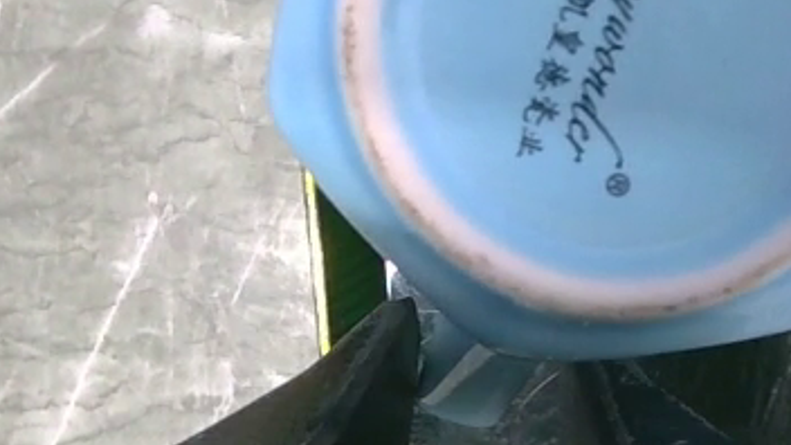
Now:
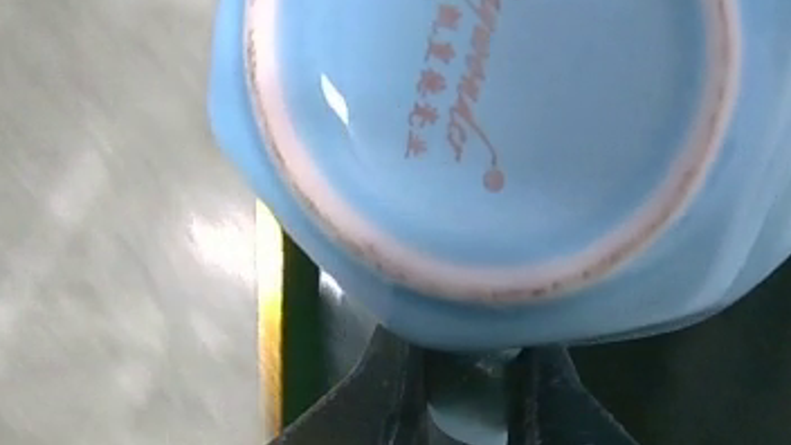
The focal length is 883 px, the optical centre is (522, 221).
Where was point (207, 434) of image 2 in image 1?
out of view
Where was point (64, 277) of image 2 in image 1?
[132, 334]
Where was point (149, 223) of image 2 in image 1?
[208, 277]
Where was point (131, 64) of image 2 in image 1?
[174, 120]
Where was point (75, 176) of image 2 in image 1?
[132, 235]
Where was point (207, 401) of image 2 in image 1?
out of view
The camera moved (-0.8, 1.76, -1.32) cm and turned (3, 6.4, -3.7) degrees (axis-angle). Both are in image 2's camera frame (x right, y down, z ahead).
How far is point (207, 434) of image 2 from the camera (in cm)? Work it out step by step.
Match in image 1: out of view, so can't triangulate
Estimated depth ≈ 22.4 cm
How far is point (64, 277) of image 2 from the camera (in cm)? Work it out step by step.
Match in image 1: (132, 334)
Lens distortion: small
Without the rotation = (132, 334) rotated by (-3, -6.4, 3.7) degrees = (-5, 359)
Parallax in y = 359 − 277 = 82 px
Pixels from centre = 359 − 221 = 138 px
Depth = (focal length × move down − pixels from centre × move ahead) / parallax = (883 × 1.76 − 138 × (-1.32)) / 82 = (1554.08 − (-182.16)) / 82 = 1736.24 / 82 = 21.2 cm
